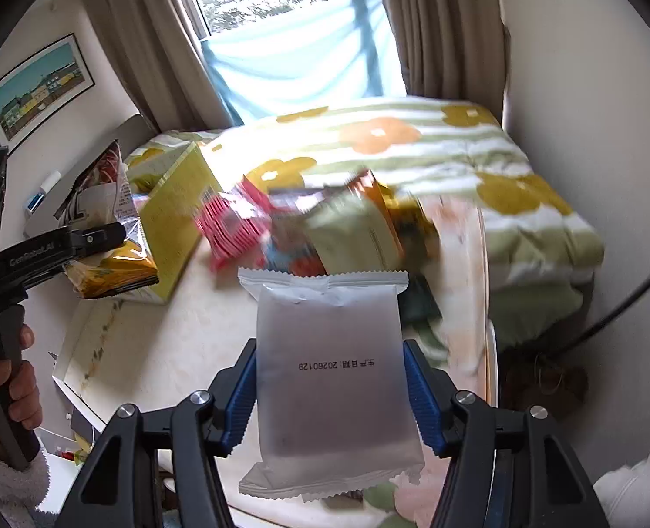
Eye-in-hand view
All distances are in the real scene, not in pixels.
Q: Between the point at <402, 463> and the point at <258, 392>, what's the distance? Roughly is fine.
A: 0.06m
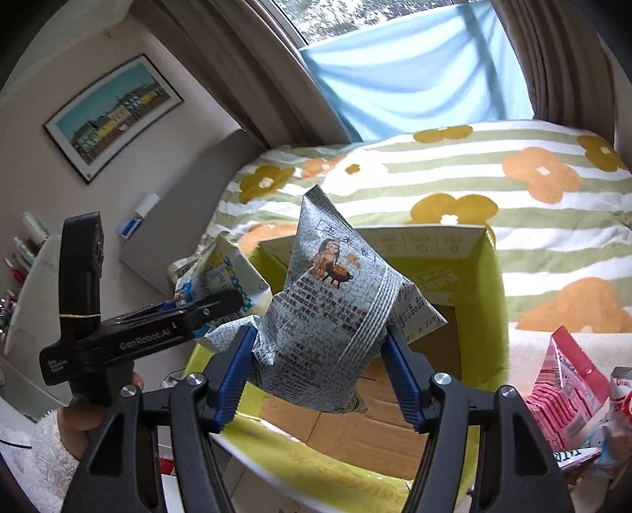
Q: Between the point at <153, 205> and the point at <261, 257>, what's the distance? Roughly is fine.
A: 1.01m
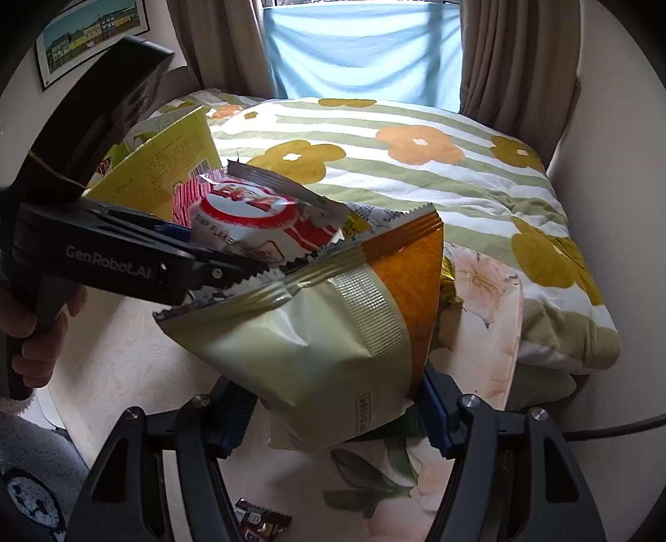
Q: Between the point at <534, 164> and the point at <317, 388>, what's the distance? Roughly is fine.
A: 0.99m
